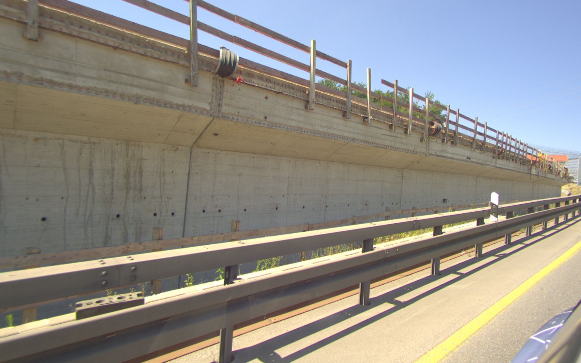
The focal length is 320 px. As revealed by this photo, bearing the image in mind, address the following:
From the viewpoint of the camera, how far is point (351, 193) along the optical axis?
11.7 metres

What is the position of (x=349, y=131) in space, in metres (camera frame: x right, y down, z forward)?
(1.78, -1.47, 9.80)

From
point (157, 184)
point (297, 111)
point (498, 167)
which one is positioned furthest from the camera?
point (498, 167)

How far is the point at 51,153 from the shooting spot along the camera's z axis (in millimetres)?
5661

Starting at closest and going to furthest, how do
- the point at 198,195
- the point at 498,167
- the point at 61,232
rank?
the point at 61,232 → the point at 198,195 → the point at 498,167

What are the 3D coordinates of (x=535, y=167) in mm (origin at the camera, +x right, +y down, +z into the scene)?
(21597, -1184, 28900)

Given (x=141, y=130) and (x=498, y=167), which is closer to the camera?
(x=141, y=130)

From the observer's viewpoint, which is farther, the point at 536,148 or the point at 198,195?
the point at 536,148

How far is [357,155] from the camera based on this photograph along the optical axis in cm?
1123

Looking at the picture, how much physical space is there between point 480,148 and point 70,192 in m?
19.1

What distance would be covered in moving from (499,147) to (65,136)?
22064 millimetres

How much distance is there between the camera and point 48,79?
4780 mm

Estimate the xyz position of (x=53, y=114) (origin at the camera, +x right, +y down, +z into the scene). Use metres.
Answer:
(-3.98, -1.07, 5.30)

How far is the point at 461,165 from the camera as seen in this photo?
57.3 ft

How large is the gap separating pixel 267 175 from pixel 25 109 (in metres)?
5.44

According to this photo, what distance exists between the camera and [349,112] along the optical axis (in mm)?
9516

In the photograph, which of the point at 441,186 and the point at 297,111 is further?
the point at 441,186

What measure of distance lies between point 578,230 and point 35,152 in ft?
46.3

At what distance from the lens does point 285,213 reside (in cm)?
954

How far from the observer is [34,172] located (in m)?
5.52

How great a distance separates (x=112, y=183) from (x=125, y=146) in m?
0.76

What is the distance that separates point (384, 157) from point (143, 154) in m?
8.69

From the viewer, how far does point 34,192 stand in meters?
5.52
